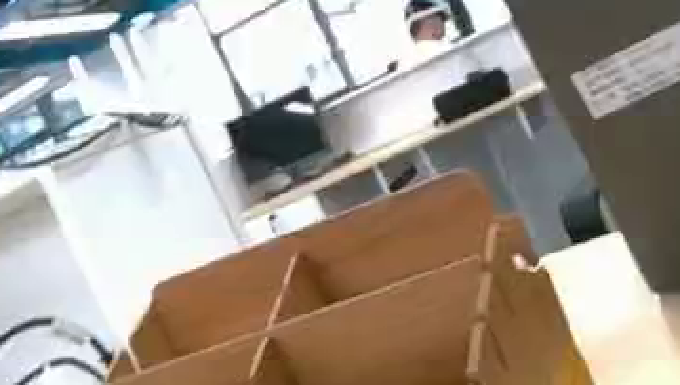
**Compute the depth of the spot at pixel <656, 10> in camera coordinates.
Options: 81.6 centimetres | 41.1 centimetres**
41.1 centimetres

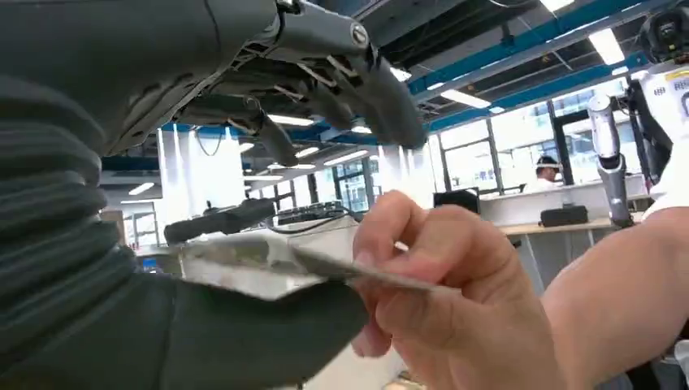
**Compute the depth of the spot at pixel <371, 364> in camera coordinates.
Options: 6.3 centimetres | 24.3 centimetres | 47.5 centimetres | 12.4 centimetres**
47.5 centimetres

